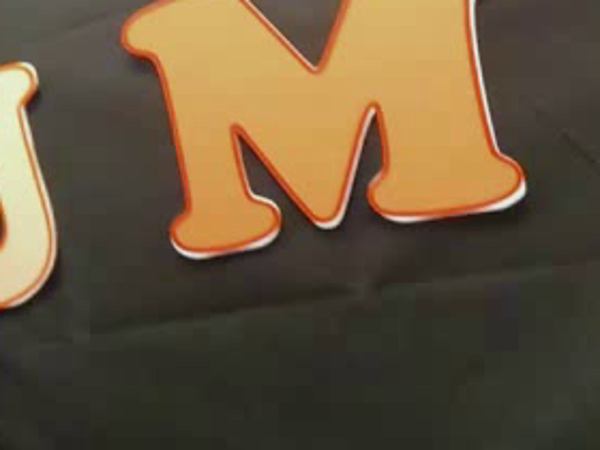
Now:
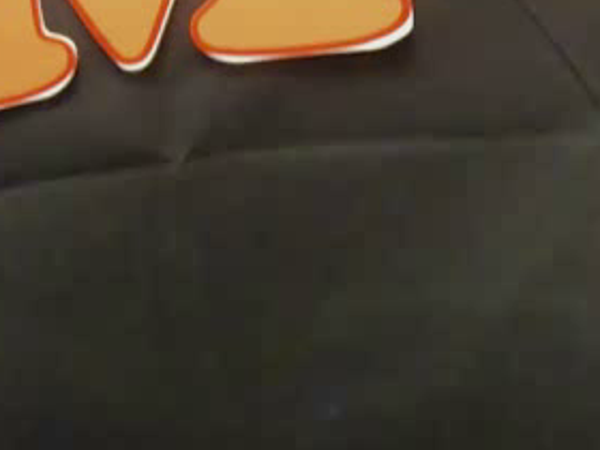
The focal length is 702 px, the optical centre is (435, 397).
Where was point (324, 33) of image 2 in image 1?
[465, 197]
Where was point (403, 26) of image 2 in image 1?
[518, 191]
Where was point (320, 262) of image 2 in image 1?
[469, 356]
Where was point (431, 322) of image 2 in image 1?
[550, 392]
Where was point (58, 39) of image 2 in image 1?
[264, 201]
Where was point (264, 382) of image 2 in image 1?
[431, 444]
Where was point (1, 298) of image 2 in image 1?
[217, 393]
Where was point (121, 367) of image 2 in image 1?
[318, 440]
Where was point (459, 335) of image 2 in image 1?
[570, 400]
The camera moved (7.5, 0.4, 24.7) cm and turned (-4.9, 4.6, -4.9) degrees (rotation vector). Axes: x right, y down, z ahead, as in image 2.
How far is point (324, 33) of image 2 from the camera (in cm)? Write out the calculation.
In image 1: (465, 197)
Lens distortion: too large to triangulate
Depth: about 45.3 cm
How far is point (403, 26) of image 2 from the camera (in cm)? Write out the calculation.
In image 1: (518, 191)
Lens distortion: too large to triangulate
Depth: about 45.1 cm
